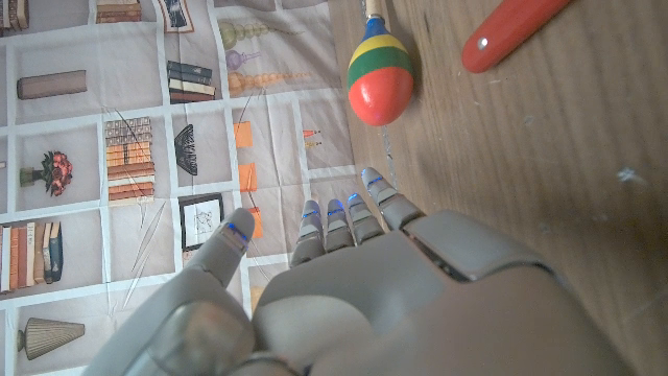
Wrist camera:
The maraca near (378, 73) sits 178 mm from the camera.
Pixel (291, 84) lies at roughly 551 mm from the camera.
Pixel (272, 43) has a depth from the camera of 557 mm.
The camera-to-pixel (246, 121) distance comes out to 543 mm.
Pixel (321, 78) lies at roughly 558 mm from the camera.
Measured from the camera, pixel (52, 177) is 519 mm away.
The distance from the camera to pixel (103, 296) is 495 mm.
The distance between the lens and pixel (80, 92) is 540 mm.
